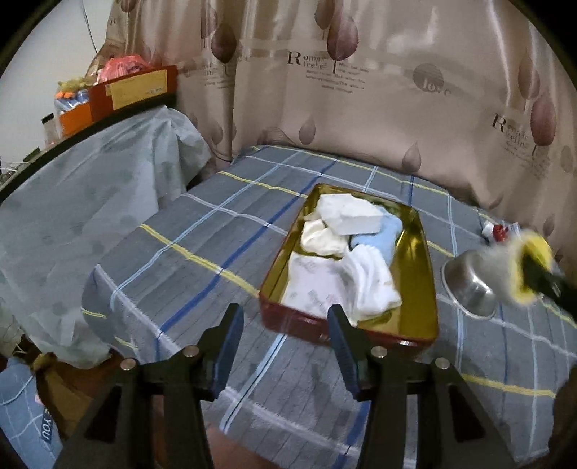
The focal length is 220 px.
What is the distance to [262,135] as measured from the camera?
1.989ft

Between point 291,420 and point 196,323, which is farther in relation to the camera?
point 196,323

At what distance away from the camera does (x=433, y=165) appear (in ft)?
1.419

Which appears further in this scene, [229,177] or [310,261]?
[229,177]

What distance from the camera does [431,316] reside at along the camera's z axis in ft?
0.574

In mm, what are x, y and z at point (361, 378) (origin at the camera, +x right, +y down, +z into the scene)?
(27, 45, 64)

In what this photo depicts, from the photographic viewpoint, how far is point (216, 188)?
413 mm

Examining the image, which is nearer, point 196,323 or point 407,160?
point 196,323

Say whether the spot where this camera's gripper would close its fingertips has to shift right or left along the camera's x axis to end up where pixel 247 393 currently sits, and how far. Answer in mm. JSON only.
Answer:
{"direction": "left", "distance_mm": 32}

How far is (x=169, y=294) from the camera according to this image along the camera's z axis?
23.1 cm

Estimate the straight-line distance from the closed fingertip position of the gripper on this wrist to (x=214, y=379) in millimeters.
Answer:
71

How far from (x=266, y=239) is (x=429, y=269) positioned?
0.708ft

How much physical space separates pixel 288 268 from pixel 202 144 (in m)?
0.717

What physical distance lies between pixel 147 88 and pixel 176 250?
0.674m

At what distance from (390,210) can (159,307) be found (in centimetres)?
35.1

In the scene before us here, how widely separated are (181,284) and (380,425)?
25.2cm

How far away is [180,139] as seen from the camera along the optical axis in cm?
69.6

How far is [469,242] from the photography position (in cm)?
32.7

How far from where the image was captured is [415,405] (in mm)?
144

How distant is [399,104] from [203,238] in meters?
0.509

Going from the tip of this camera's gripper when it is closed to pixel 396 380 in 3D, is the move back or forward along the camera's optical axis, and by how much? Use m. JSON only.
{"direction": "back", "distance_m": 0.073}

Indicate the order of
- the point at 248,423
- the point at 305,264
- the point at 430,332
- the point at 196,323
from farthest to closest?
the point at 305,264
the point at 196,323
the point at 430,332
the point at 248,423

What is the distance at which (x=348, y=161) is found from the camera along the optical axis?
0.523 metres

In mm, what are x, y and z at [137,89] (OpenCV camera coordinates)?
(-490, -530, 463)

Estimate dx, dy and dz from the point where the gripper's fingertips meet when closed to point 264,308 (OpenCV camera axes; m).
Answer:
(-0.018, 0.019, 0.062)

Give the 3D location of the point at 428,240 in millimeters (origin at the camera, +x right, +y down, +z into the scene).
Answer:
(248, -14, 325)

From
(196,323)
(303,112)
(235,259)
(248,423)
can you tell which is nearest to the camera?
(248,423)
